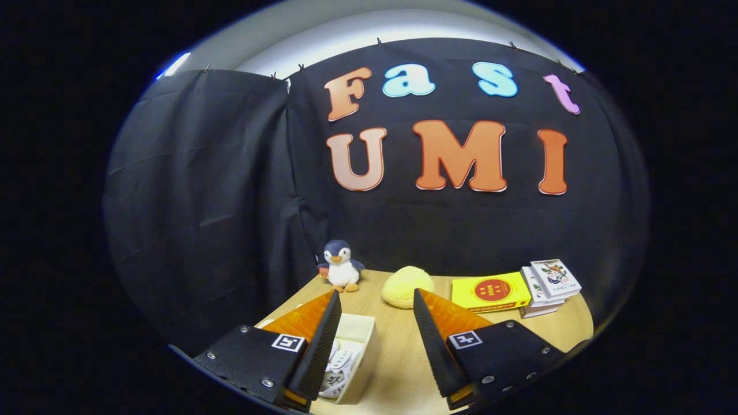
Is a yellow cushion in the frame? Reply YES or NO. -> YES
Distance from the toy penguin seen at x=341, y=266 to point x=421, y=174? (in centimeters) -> I'd say 50.9 centimeters.
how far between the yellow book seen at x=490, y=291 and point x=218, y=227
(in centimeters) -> About 111.9 centimeters apart.
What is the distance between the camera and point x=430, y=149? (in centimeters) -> Depth: 67.7 centimeters.
